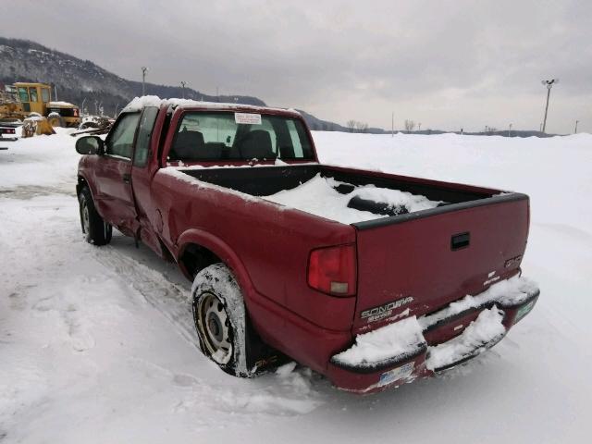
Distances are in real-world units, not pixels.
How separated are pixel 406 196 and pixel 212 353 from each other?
2.16 m

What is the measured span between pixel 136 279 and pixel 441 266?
3343 mm

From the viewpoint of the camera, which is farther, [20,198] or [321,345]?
[20,198]

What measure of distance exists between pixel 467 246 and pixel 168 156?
262 cm

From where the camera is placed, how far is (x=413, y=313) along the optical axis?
2.33 m

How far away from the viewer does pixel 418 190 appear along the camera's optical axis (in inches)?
147

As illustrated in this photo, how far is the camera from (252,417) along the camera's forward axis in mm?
2477

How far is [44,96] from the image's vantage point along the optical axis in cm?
3247

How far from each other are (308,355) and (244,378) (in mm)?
830

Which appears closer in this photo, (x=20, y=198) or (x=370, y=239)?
(x=370, y=239)

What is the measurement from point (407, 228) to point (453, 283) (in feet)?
1.96

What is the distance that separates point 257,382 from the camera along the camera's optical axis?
281 centimetres

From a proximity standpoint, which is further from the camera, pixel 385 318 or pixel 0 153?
pixel 0 153

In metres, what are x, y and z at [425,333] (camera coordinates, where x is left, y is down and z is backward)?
(-0.74, 0.64, -2.33)

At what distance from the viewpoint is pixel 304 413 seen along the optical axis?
2539mm

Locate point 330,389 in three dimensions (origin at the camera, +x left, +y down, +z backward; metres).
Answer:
(-0.24, 1.14, -2.78)

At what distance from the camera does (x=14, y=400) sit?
2.54 m

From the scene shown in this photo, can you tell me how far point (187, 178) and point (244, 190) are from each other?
979mm

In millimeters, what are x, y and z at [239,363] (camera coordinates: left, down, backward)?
(377, 942, -2709)

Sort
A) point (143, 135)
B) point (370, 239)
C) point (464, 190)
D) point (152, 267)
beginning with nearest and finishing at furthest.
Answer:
point (370, 239) → point (464, 190) → point (143, 135) → point (152, 267)

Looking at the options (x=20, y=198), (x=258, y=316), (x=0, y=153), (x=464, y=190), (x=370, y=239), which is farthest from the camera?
(x=0, y=153)

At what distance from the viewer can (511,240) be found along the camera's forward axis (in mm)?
2840

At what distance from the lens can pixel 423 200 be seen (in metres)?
3.67
